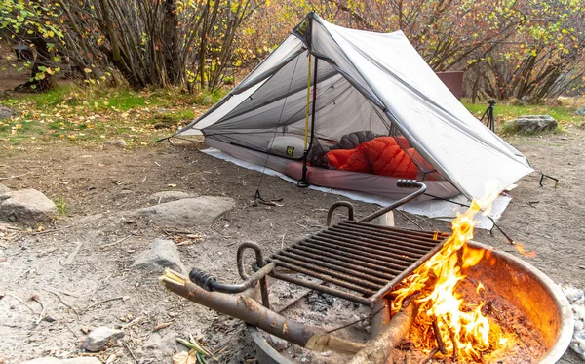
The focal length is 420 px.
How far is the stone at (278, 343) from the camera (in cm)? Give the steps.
Edges: (265, 336), (287, 347)
Physical size: about 10.5 cm
Size in the image = sqrt((287 - 265)^2 + (347 - 336)^2) = 25 px
Distance = focal length * physical size / size in the image = 420 * 10.5 / 25 = 176.4 cm
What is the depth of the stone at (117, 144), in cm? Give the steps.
Edges: (104, 142), (127, 145)
Physical size: about 31.2 cm
Size in the image = sqrt((127 - 104)^2 + (145 - 142)^2) = 23 px
Distance = focal length * physical size / size in the image = 420 * 31.2 / 23 = 569.7 cm
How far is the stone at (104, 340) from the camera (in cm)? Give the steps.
Edges: (85, 350), (120, 329)
Physical size: about 18.7 cm
Size in the image = sqrt((120 - 85)^2 + (350 - 329)^2) = 41 px
Distance = focal length * physical size / size in the image = 420 * 18.7 / 41 = 191.6 cm
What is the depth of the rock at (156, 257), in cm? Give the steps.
Edges: (130, 266), (187, 270)
Physical size: about 34.8 cm
Size in the image = sqrt((187 - 130)^2 + (270 - 266)^2) = 57 px
Distance = focal length * physical size / size in the image = 420 * 34.8 / 57 = 256.4 cm
